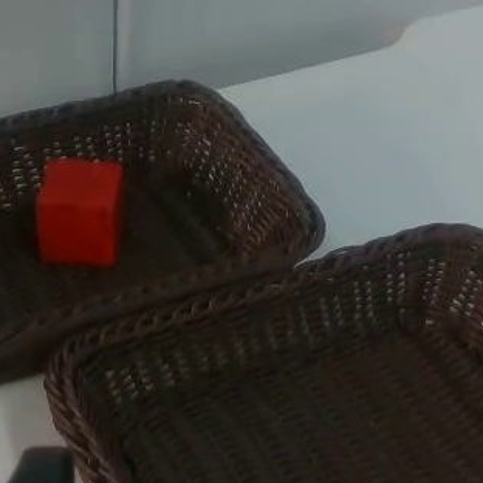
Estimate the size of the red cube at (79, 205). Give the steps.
Actual span: about 6.6 cm
Edges: (79, 160), (79, 263)
Apparent span = 263 - 160 = 103 px
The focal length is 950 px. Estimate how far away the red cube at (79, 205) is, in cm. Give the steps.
Distance = focal length * actual span / apparent span = 950 * 6.6 / 103 = 60.9 cm
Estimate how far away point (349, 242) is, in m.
0.659
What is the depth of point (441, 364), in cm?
56.9
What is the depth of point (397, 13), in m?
0.848
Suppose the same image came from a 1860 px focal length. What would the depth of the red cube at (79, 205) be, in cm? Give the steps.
Distance = focal length * actual span / apparent span = 1860 * 6.6 / 103 = 119.2 cm
